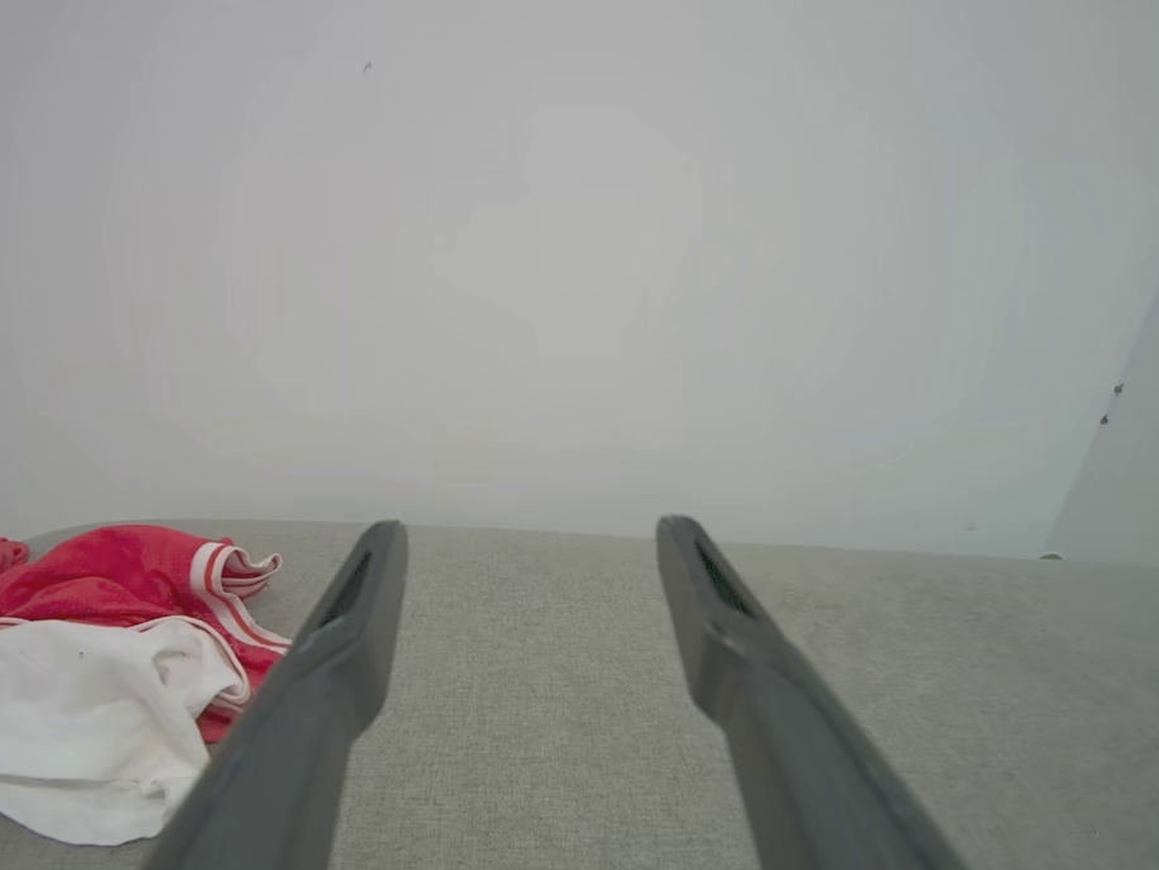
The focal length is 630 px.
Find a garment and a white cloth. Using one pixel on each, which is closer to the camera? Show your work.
Garment: at (127, 576), depth ≈ 32.5 cm
White cloth: at (54, 704), depth ≈ 24.5 cm
Depths: 24.5 < 32.5
Closer to the camera: white cloth
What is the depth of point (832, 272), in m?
0.589
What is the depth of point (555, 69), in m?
0.512
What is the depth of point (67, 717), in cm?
24.3
